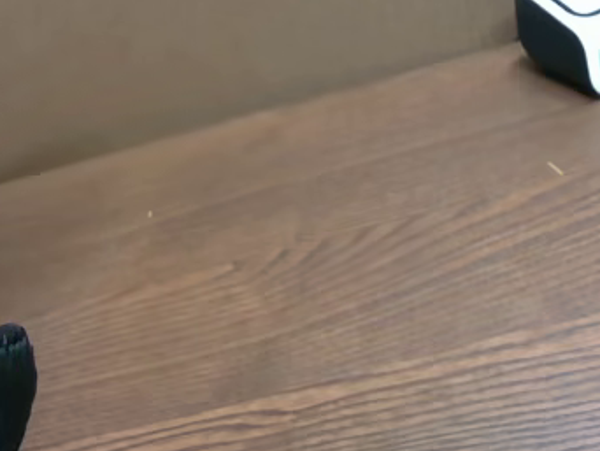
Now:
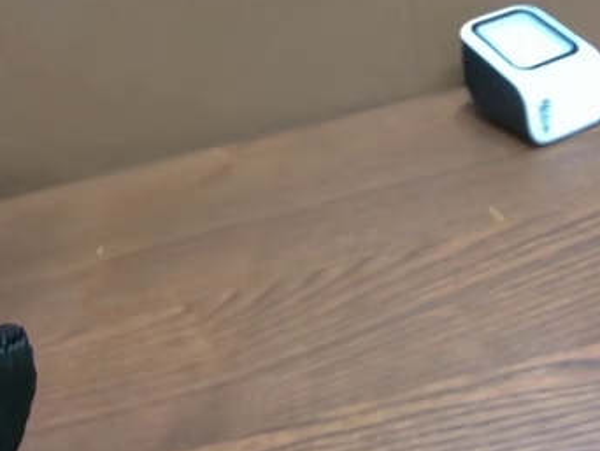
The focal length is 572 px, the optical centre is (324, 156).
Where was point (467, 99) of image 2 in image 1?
[522, 52]
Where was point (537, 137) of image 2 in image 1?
[599, 88]
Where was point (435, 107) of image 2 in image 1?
[488, 62]
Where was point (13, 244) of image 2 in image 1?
[67, 209]
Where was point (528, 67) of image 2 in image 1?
[588, 13]
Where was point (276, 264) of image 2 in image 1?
[325, 222]
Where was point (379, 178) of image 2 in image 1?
[430, 135]
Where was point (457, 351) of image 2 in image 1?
[516, 306]
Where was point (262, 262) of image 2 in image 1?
[310, 221]
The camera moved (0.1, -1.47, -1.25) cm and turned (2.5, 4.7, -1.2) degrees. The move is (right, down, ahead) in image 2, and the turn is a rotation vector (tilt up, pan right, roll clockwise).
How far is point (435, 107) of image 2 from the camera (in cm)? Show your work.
In image 1: (488, 62)
Lens distortion: small
Corrected for the turn = (488, 62) rotated by (-2.5, -4.7, 1.2) degrees = (439, 92)
Disparity in y = 92 - 107 = -15 px
Pixels from centre = 92 - 156 = -64 px
Depth = (focal length * move down - pixels from centre * move ahead) / disparity = (572 * (-1.47) - (-64) * (-1.25)) / (-15) = (-840.84 - 80) / (-15) = -920.84 / (-15) = 61.4 cm
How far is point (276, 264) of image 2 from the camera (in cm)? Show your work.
In image 1: (325, 222)
Lens distortion: small
Corrected for the turn = (325, 222) rotated by (-2.5, -4.7, 1.2) degrees = (276, 247)
Disparity in y = 247 - 264 = -17 px
Pixels from centre = 247 - 156 = 91 px
Depth = (focal length * move down - pixels from centre * move ahead) / disparity = (572 * (-1.47) - 91 * (-1.25)) / (-17) = (-840.84 - (-113.75)) / (-17) = -727.09 / (-17) = 42.8 cm
